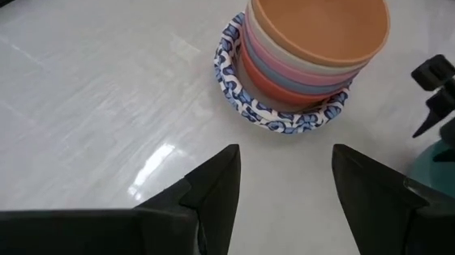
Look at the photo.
<question>How far sideways, vertically and forward or back is the orange bowl seen at (319, 7) from the tool tip in metres? Round it.</question>
<answer>0.06 m to the right; 0.07 m up; 0.24 m forward</answer>
<question>How far is the white blue-rimmed bowl seen at (306, 121) in front of your fingers, counting only the direction they point in metres? Round it.</question>
<answer>around 0.20 m</answer>
<question>In this wrist-cam shot, is the white blue-rimmed bowl seen at (306, 121) right of the fingers?</question>
<answer>yes</answer>
